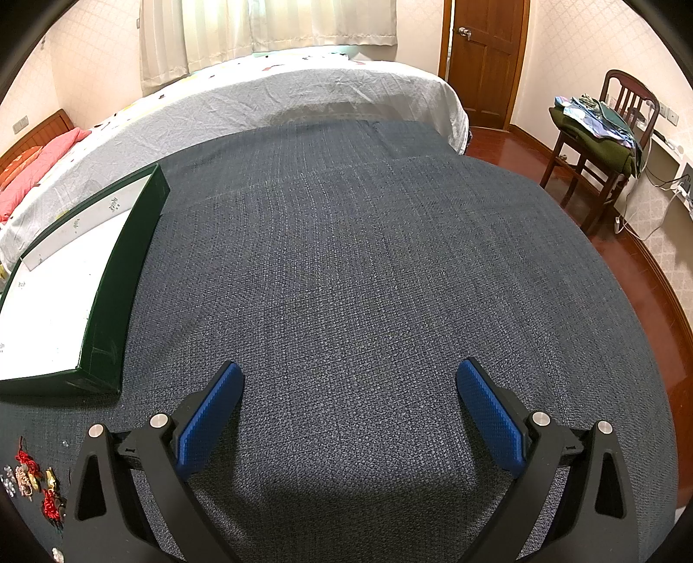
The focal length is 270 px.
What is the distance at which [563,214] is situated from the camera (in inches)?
7.40

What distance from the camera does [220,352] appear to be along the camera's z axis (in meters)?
0.120

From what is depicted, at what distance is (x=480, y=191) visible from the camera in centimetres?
20.1

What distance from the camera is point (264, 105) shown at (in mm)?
315

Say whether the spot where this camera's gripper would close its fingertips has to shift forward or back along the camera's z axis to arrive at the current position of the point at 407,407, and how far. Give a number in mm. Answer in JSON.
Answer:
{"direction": "back", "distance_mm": 26}

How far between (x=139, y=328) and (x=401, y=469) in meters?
0.164

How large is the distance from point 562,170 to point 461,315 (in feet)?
8.006

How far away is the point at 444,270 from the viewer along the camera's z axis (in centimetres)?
14.7

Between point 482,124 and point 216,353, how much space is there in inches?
97.29

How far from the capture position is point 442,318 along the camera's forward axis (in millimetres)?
129

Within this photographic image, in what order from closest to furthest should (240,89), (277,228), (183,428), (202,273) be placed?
(183,428) < (202,273) < (277,228) < (240,89)

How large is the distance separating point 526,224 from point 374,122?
28.1 centimetres

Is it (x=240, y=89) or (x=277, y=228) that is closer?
(x=277, y=228)

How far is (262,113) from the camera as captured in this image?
12.66 inches

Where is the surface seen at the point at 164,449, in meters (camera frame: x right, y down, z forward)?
(-0.051, 0.044, 0.049)

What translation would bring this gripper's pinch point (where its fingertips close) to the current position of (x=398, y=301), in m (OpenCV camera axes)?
(0.024, -0.031, 0.007)

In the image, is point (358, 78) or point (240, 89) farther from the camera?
point (358, 78)

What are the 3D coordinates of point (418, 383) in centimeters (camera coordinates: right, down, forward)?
(3.0, 4.1, 11.0)

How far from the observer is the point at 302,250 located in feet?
0.526

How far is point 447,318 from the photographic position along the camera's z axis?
129 mm

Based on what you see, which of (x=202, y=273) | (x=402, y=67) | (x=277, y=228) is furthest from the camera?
(x=402, y=67)

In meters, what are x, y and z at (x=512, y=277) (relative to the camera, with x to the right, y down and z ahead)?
(0.102, -0.008, 0.144)

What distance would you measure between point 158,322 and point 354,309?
0.387ft

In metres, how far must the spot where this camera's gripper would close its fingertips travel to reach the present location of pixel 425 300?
0.050

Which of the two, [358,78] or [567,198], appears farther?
[567,198]

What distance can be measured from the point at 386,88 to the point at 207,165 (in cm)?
29.3

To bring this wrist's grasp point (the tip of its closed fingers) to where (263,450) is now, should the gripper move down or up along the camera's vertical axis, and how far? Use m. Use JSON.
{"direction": "down", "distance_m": 0.030}
